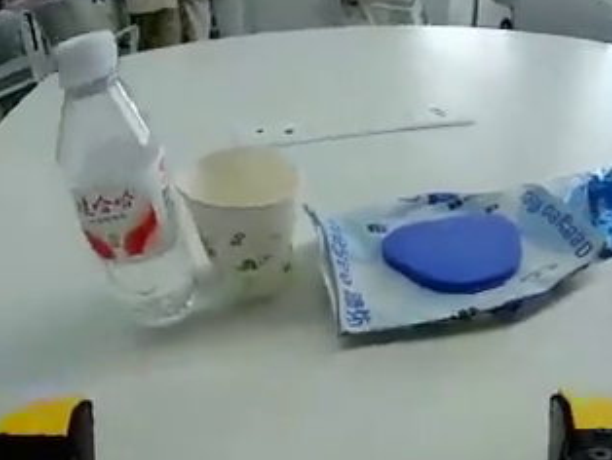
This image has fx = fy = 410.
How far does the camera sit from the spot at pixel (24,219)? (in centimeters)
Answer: 35.4 centimeters
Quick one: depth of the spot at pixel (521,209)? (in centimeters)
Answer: 31.4 centimeters
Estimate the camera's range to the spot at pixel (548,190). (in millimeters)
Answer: 318 millimeters
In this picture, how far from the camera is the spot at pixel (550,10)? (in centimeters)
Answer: 226.2 centimeters
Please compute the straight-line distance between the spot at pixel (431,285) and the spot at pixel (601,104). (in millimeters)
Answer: 590 millimeters
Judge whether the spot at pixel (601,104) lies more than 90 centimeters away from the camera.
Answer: No
